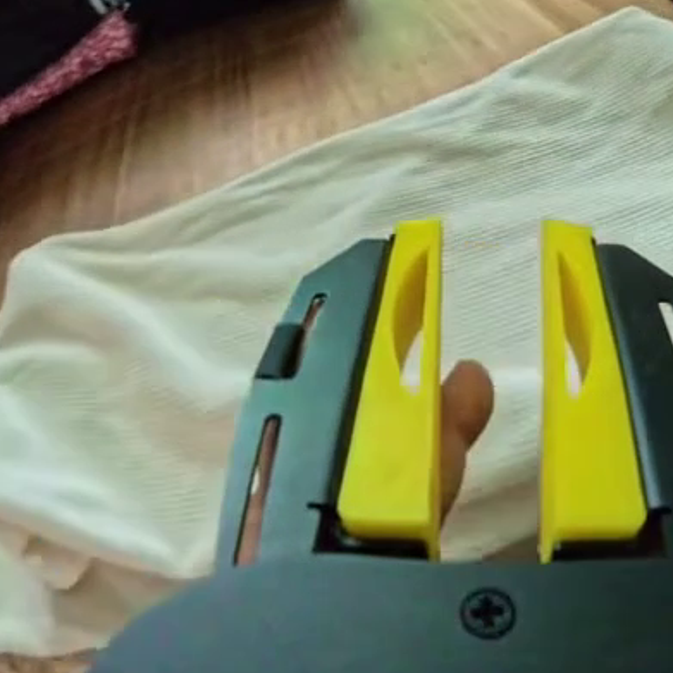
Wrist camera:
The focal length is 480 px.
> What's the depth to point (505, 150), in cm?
Point (505, 150) sits about 29.7 centimeters away.
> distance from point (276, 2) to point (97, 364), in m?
I'd say 0.487 meters.
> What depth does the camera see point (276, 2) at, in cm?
Approximately 54.0 centimeters.
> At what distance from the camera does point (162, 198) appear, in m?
Approximately 0.409 meters.
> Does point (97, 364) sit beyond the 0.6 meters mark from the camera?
no
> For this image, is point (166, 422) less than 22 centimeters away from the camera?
no
